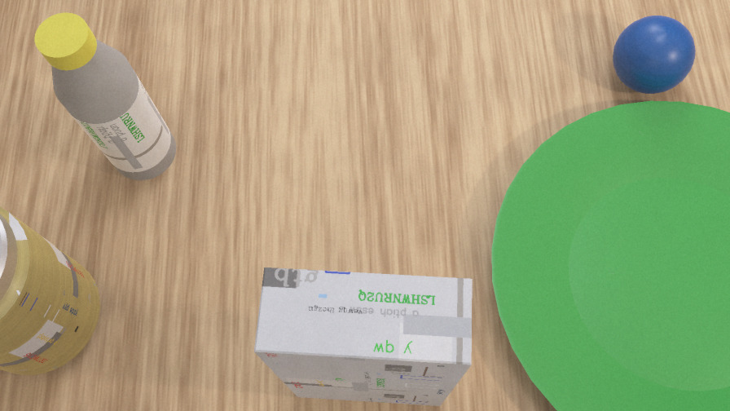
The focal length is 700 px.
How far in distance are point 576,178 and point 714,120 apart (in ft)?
0.367

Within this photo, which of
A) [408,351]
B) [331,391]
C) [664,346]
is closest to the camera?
[408,351]

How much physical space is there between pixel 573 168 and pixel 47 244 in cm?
35.5

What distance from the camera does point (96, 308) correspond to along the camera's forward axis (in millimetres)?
476

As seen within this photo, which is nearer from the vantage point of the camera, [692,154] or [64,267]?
[64,267]

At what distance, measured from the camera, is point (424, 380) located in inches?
13.86

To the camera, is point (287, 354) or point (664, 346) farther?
point (664, 346)

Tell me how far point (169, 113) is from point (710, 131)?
40.4cm

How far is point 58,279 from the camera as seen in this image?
42.0cm

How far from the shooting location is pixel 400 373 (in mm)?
336

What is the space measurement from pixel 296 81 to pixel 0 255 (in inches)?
10.27

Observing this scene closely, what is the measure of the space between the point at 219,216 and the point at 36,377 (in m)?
0.162

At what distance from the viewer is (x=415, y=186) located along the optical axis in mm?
517

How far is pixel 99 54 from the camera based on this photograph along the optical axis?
16.22 inches

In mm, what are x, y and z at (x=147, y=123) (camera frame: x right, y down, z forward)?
(-146, -55, 472)

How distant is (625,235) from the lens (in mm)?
495

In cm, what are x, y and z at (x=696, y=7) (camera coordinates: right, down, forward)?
(26.8, -16.0, 56.9)

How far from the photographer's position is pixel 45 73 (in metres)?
0.560

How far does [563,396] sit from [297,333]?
8.55 inches

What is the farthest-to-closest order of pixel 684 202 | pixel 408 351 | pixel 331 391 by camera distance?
pixel 684 202 → pixel 331 391 → pixel 408 351

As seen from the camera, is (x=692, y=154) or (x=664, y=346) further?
(x=692, y=154)

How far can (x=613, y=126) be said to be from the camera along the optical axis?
0.514m

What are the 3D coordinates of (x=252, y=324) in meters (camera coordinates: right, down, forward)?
(-0.077, 0.082, 0.482)
